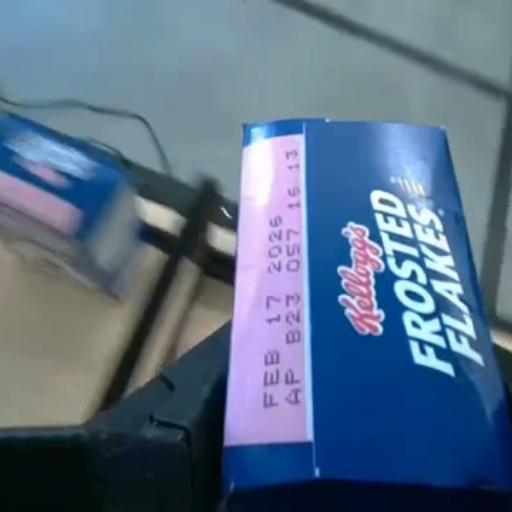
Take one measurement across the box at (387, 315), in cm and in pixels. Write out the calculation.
Actual size: about 4.2 cm
Opposite edges: (233, 315), (484, 315)
Size in pixels = 484 - 233 = 251 px
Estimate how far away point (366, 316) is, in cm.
7.4
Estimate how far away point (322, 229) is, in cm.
8.3
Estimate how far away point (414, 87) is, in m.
1.64
